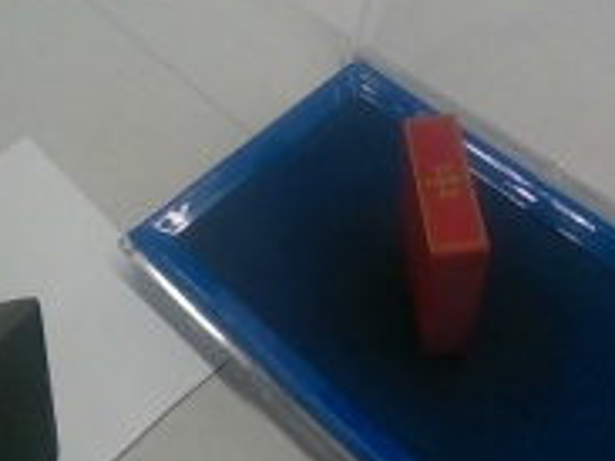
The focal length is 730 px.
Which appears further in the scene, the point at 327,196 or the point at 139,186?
the point at 139,186

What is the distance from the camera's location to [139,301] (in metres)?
0.194

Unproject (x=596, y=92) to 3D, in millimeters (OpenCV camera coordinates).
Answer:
(87, -41, 217)

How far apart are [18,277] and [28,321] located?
0.126m

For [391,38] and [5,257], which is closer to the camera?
[5,257]

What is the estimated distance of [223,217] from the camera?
186mm

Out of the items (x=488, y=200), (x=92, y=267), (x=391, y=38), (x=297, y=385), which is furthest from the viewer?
(x=391, y=38)

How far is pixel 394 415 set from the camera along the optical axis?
152 mm

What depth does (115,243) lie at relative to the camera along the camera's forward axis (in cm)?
20.5

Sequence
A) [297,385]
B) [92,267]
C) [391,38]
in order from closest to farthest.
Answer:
[297,385], [92,267], [391,38]

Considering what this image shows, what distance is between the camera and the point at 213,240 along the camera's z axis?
0.183m

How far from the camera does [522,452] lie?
0.145 meters

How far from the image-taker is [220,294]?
174 millimetres

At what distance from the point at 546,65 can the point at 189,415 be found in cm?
14.8

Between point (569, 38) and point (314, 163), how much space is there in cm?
9.9

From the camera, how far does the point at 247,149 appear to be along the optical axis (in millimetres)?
197

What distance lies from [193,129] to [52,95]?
0.167 ft

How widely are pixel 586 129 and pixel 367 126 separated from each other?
0.065m

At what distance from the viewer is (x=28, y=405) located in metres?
0.084

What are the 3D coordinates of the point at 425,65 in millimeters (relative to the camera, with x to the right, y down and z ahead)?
(37, -51, 231)

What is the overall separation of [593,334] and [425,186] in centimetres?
5.9

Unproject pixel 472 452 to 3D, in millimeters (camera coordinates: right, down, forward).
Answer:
(34, 46, 146)

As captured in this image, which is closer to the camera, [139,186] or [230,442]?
[230,442]
